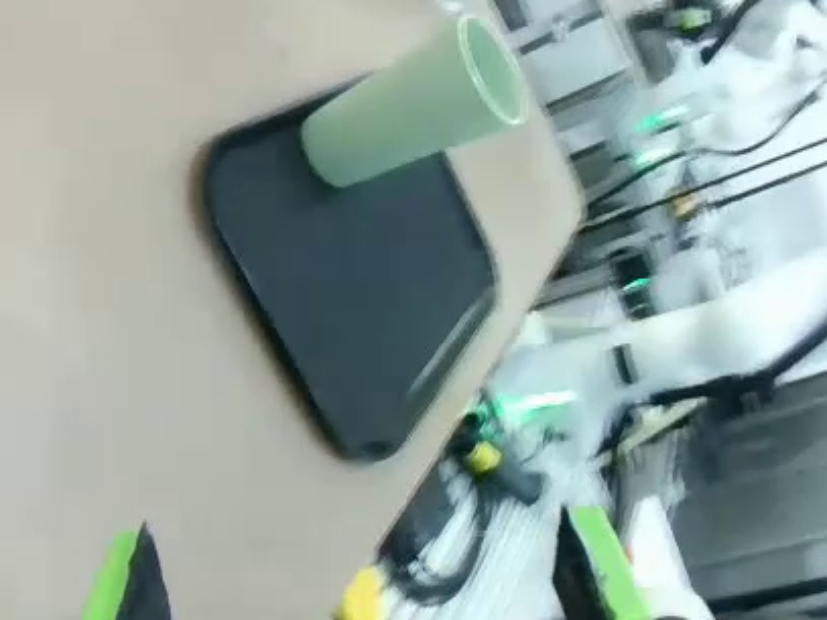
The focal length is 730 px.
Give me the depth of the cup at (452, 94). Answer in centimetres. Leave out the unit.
47.9
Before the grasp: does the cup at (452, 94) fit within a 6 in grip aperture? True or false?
true
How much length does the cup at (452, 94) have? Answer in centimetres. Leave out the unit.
17.4
